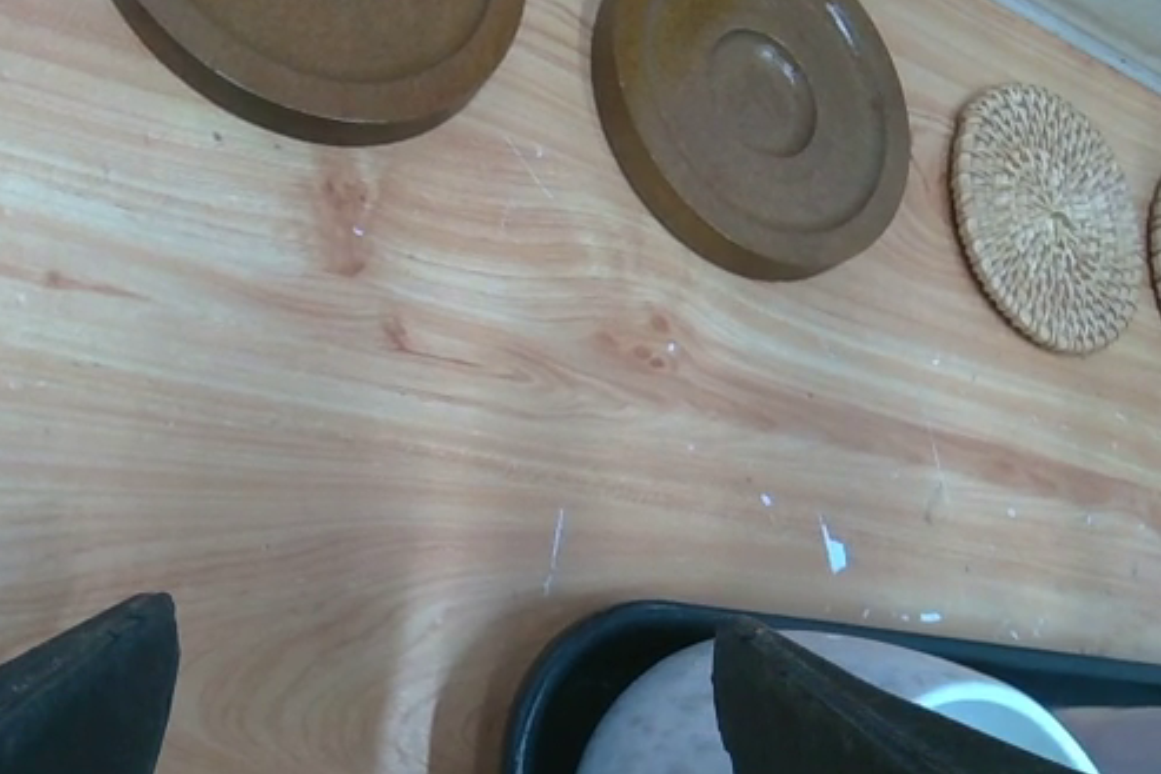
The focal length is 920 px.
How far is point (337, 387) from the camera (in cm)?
21.4
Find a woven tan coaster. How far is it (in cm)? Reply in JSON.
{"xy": [1046, 212], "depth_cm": 31.9}
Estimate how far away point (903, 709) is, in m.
0.100
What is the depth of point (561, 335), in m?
0.239
